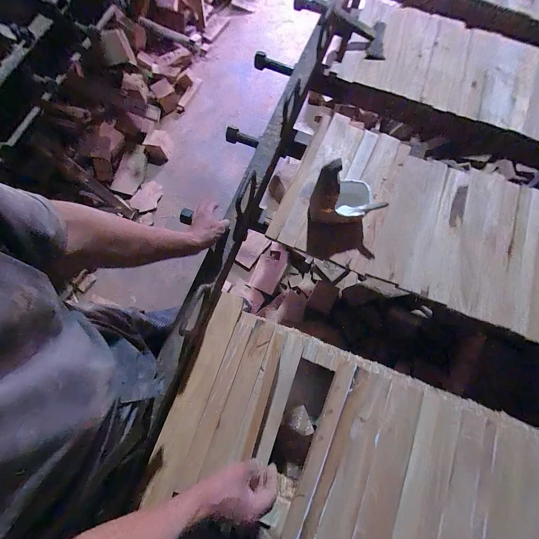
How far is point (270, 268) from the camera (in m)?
1.349
